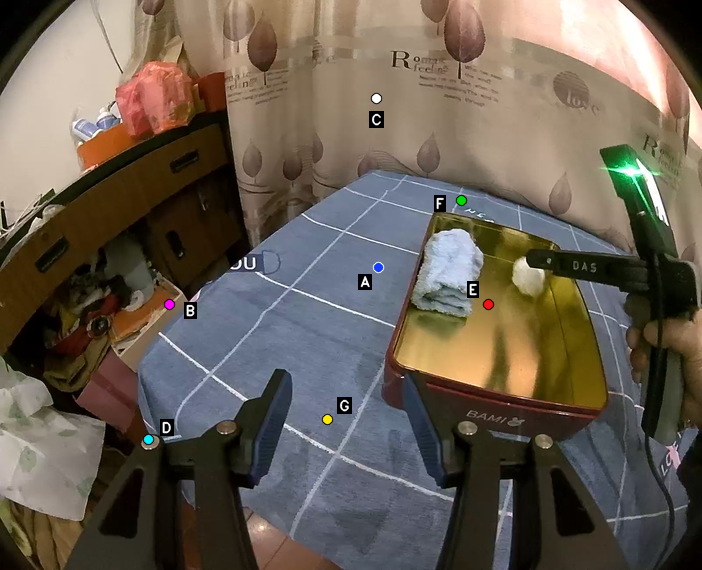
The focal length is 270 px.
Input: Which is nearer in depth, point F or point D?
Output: point D
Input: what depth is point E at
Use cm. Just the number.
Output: 25.3
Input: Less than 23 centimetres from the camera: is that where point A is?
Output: No
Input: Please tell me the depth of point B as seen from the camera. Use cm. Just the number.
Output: 66.0
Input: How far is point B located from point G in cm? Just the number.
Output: 69.8
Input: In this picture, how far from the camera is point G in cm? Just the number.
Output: 17.7
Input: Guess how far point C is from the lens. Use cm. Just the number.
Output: 43.4
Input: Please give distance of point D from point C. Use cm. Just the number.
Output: 60.8
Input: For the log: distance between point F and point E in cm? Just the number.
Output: 28.1
